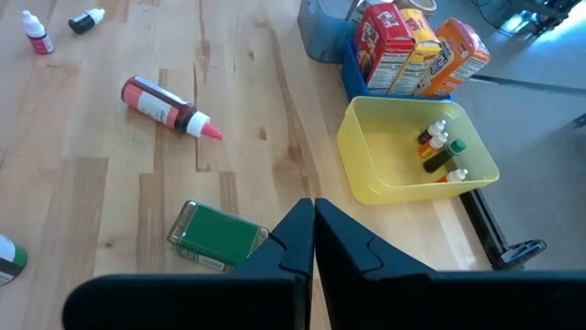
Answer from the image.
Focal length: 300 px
does the camera sit more than 100 mm from the surface at x=214, y=179
Answer: yes
Give the depth of the surface at x=123, y=153 relative to the camera.
Answer: The surface at x=123, y=153 sits about 319 mm away.
From where this photo was taken, how far away is the surface at x=277, y=69?
Answer: Estimated at 451 mm.
is the surface at x=399, y=46 more distant from the lens than the surface at x=259, y=229
Answer: yes
Farther one, the surface at x=521, y=36 or the surface at x=324, y=64?
Answer: My answer is the surface at x=521, y=36.
